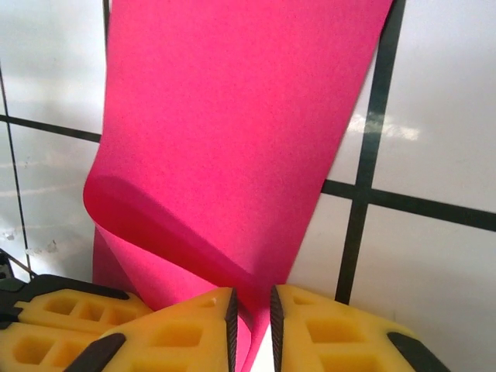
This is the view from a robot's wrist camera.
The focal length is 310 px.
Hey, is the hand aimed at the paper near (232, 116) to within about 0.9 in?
No
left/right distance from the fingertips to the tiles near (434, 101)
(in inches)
Looks like 1.5 in right.
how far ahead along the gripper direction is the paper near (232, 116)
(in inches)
That'd be 0.9 in.
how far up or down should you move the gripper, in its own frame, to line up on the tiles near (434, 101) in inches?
That's 2.4 in up, gripper frame.
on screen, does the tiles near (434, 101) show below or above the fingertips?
The tiles near (434, 101) appears above the fingertips in the photo.
